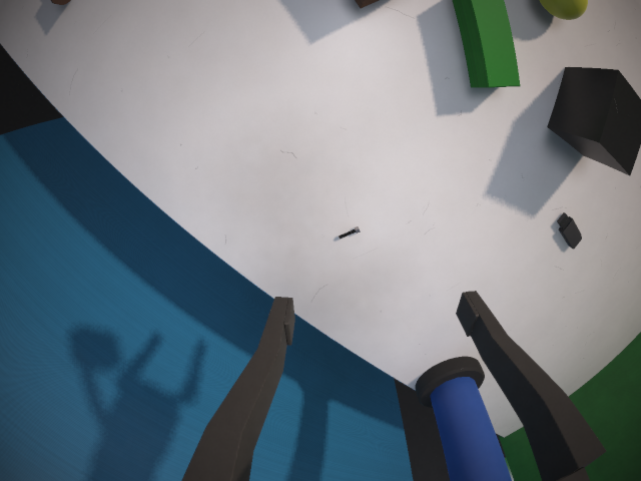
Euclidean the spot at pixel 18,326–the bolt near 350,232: 43.4 cm
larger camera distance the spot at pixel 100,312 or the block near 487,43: the spot at pixel 100,312
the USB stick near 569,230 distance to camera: 20.8 cm
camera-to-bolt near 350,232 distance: 21.6 cm
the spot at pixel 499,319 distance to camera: 26.8 cm
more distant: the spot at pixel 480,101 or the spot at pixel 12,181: the spot at pixel 12,181
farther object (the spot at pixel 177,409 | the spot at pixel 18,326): the spot at pixel 177,409
